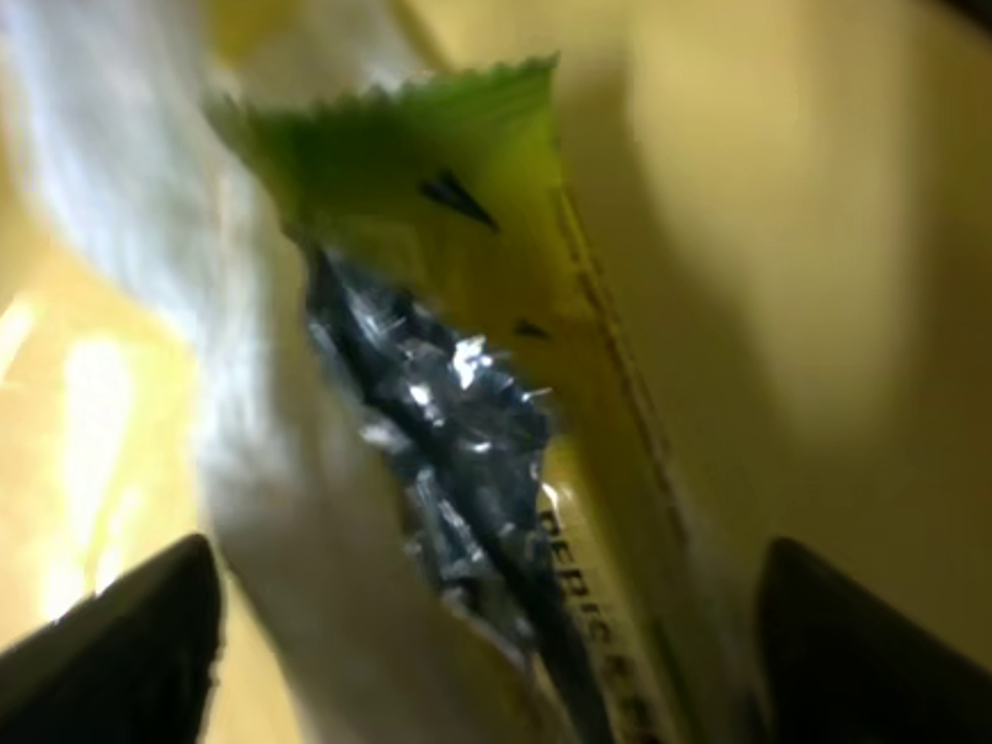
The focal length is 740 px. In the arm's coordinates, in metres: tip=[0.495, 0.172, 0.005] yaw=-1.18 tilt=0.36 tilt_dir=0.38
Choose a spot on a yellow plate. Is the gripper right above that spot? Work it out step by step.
Yellow plate: at (911, 290)
Going straight down, the gripper lands at: (479, 566)
Gap right in the image: about 0.058 m
Gap up in the image: about 0.040 m
Image right, in the arm's axes = (cos(yaw), sin(yaw)) = (cos(-1.18), sin(-1.18)) = (0.381, -0.925)
Image up, in the arm's axes = (-sin(yaw), cos(yaw)) = (0.925, 0.381)
Move = gap right * image right + gap up * image up = 0.058 * (0.381, -0.925) + 0.040 * (0.925, 0.381) = (0.059, -0.038) m
Goal = tip + move = (0.495, 0.172) + (0.059, -0.038) = (0.554, 0.134) m
Length of the move = sqrt(0.059^2 + (-0.038)^2) = 0.070 m
Lined up (within 0.02 m)? 0.070 >= 0.02, so no
